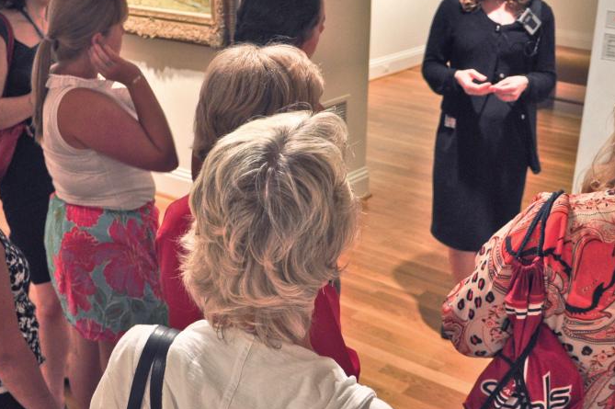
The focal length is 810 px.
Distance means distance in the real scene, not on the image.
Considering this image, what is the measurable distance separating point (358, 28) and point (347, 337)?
6.97 ft

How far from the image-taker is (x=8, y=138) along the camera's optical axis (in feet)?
9.21

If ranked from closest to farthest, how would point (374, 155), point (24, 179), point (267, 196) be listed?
point (267, 196), point (24, 179), point (374, 155)

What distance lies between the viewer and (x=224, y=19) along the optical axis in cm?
468

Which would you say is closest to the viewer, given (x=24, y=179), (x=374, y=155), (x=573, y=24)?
(x=24, y=179)

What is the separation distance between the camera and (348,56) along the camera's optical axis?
5.05m

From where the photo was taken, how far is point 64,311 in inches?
101

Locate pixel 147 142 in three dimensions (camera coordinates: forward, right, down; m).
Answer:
(2.31, -0.45, -0.18)

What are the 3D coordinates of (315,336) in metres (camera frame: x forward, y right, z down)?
(1.59, 0.02, 0.26)

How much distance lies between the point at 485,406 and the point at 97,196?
1291mm

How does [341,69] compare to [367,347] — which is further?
[341,69]

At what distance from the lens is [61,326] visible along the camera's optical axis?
3137 millimetres

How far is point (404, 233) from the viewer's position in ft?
16.2

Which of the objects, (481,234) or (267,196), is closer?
(267,196)

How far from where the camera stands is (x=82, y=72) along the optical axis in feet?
7.51

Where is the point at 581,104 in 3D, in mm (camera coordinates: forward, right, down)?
(7899, 2630, -958)

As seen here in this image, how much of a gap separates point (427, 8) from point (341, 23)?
490 cm

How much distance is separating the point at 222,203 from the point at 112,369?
0.30m

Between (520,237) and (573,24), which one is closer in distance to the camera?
(520,237)

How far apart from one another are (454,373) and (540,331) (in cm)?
200

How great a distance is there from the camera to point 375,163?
20.4 feet

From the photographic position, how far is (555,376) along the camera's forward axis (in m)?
1.57

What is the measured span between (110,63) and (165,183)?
322cm
